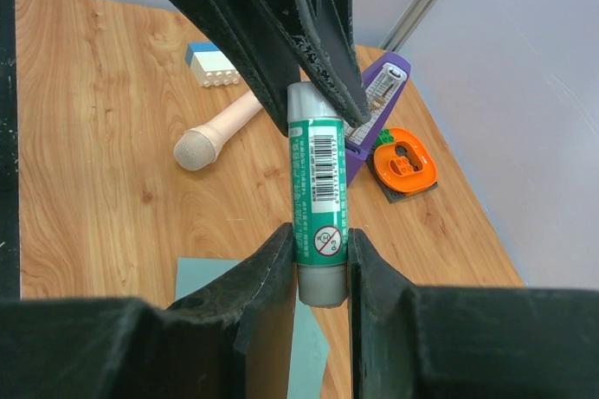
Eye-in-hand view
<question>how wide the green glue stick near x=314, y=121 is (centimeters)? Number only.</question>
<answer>2</answer>
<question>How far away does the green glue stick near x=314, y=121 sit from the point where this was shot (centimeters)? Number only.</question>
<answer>12</answer>
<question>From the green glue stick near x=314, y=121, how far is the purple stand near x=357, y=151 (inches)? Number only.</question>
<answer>17</answer>
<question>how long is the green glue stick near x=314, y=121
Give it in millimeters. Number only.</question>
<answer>71</answer>
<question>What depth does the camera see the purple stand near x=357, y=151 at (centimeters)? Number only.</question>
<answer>55</answer>
